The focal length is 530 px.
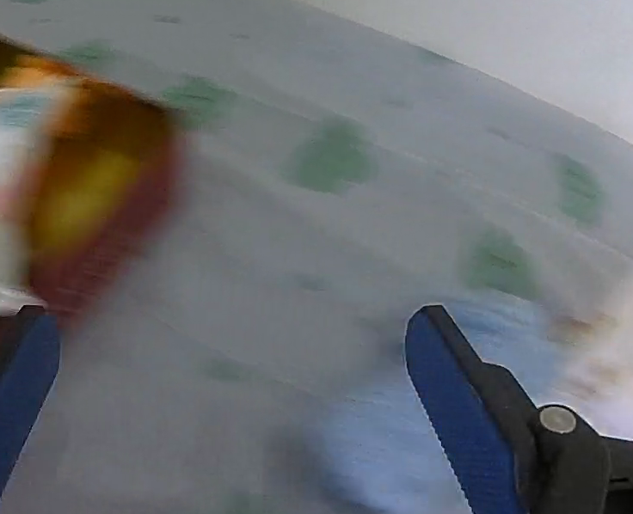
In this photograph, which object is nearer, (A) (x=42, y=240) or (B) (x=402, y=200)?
(A) (x=42, y=240)

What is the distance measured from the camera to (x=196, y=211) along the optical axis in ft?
0.90

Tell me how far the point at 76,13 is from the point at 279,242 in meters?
0.27

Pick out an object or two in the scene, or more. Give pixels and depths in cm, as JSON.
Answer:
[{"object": "blue sock", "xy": [365, 455], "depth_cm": 19.1}]

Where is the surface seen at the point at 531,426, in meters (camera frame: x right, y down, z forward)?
(0.035, 0.028, 0.078)

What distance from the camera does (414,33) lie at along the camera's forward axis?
0.40 metres

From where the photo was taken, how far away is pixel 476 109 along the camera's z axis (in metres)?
0.37

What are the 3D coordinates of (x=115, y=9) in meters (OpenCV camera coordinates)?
(-0.160, -0.198, 0.372)

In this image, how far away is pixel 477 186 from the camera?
1.075 ft

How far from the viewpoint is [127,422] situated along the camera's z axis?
20.2 cm

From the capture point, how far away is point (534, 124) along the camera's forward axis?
37.5 cm

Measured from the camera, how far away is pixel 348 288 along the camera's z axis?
266 mm

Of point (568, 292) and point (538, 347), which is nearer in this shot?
point (538, 347)

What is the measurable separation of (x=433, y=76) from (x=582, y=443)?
14.02 inches

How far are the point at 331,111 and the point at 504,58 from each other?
0.16m

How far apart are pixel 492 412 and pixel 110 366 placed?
178 mm

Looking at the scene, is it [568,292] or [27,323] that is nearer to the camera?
[27,323]

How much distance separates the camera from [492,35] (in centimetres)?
37.1
